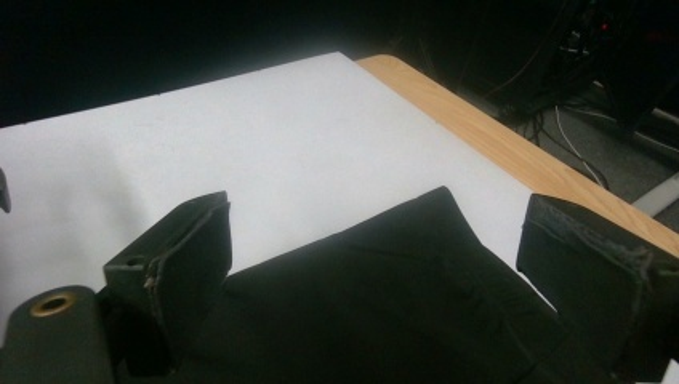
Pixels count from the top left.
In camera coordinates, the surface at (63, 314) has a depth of 6 centimeters.
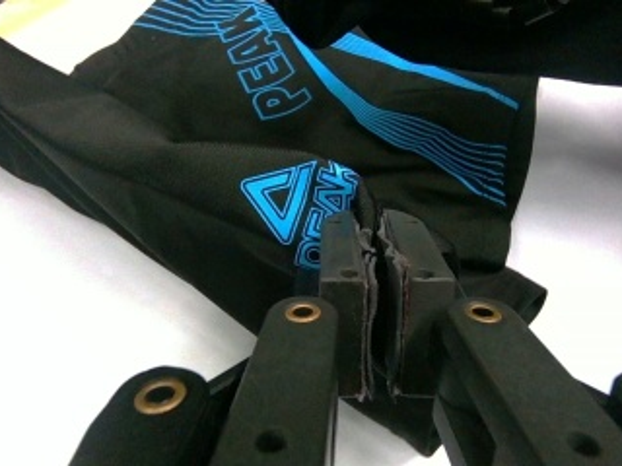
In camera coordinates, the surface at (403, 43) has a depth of 19 centimeters.
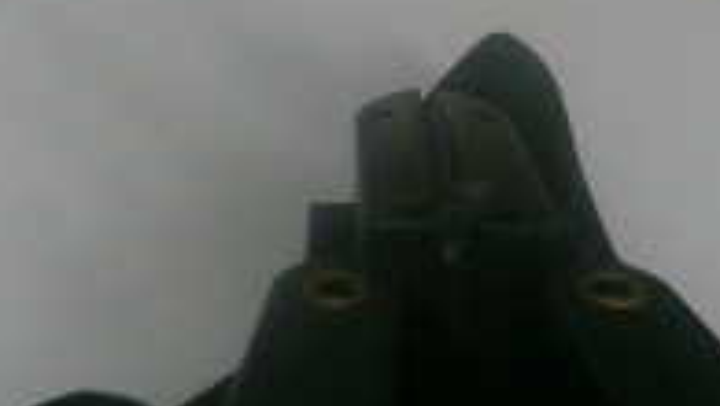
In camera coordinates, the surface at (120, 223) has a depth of 15 centimeters.
